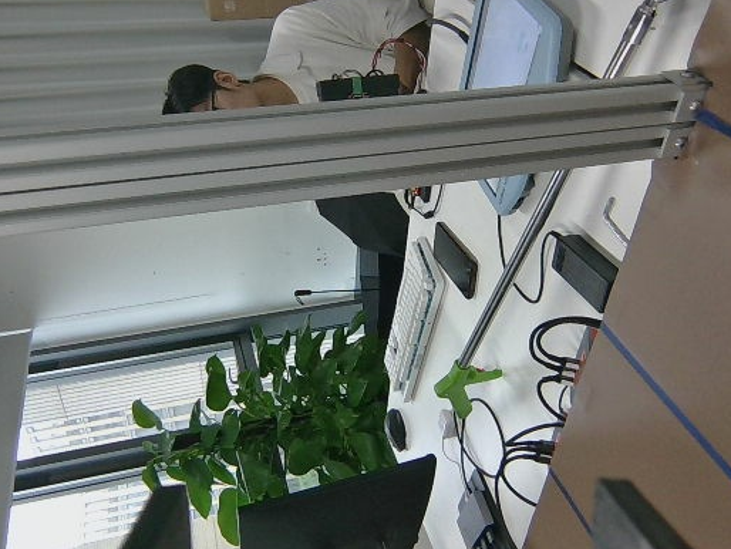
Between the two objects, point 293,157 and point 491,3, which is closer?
point 293,157

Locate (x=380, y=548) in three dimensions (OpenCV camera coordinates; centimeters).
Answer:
(2.5, 47.5, 116.3)

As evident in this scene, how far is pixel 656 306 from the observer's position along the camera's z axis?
60.5cm

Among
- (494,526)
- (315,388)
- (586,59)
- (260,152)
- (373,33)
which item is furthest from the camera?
(315,388)

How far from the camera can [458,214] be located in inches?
45.42

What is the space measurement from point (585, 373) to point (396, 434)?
973mm

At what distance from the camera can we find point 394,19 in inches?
58.31

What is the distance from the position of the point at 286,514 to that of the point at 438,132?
2.380 ft

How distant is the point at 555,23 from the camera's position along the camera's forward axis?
2.465 ft

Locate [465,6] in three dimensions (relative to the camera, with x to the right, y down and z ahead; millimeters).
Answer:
(155, -415, 1021)

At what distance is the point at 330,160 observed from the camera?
44.2 centimetres

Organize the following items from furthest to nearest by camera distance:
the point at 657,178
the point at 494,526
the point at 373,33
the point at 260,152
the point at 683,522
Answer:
the point at 373,33 > the point at 494,526 > the point at 683,522 > the point at 657,178 > the point at 260,152

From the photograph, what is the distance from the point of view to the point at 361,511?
3.482ft

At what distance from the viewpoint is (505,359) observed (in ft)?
3.50

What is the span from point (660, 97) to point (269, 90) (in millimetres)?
1162

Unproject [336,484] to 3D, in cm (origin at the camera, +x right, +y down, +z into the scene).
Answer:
(-4.4, 31.3, 99.5)

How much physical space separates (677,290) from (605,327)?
0.12m

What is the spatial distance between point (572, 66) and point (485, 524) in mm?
788

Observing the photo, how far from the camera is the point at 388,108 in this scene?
44.1cm

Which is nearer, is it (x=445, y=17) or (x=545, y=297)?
(x=545, y=297)

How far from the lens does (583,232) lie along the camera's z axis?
81.3 centimetres

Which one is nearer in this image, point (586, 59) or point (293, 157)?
point (293, 157)

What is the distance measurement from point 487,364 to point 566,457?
34.9cm
